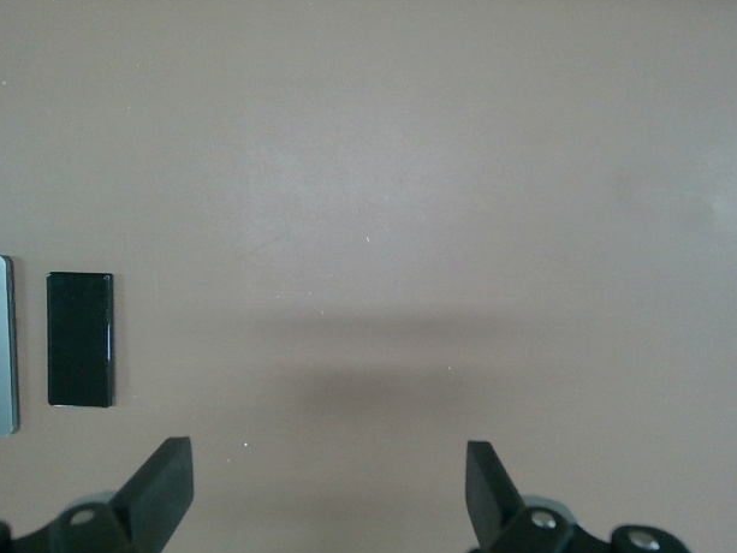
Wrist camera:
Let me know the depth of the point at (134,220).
approx. 53 cm
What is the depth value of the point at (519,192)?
approx. 53 cm
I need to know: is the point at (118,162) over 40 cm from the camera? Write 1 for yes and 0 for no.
1
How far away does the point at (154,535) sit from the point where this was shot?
approx. 12 cm
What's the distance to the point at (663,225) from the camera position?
approx. 54 cm
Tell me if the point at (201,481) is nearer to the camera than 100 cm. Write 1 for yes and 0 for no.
1
